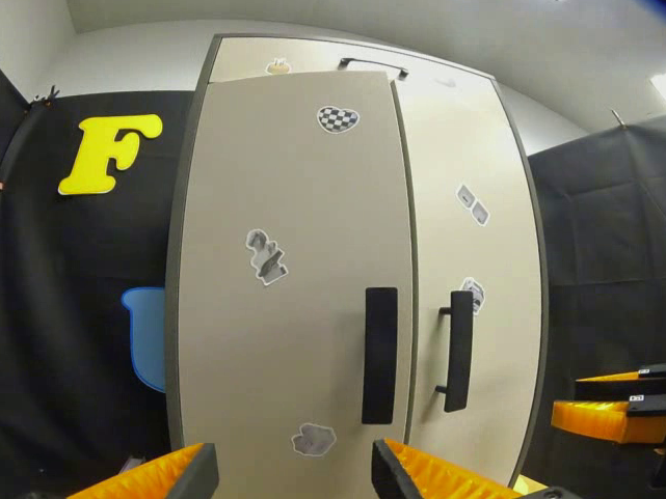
Operator: distance from camera to the surface at (291,255)?
1) 34 centimetres
2) 53 centimetres
3) 126 centimetres
4) 81 centimetres
Robot: 1
Operator: the surface at (342,64) vs the surface at (458,484), which is further away
1) the surface at (342,64)
2) the surface at (458,484)
Robot: 1
Operator: For this image, is the surface at (77,454) less than 30 centimetres away from the camera?
1) No
2) Yes
Robot: 1
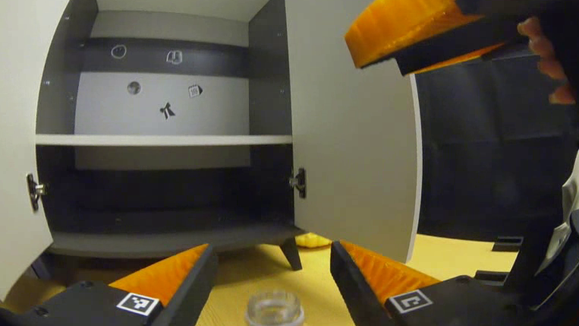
Operator: distance from camera to the wooden table at (455,254)?
1) 34 centimetres
2) 47 centimetres
Robot: 2
Operator: the surface at (267,247) vs the surface at (300,219), which is further away
1) the surface at (300,219)
2) the surface at (267,247)
Robot: 2
Operator: For this image, is the surface at (186,71) less than 44 centimetres away from the camera?
1) No
2) Yes
Robot: 1
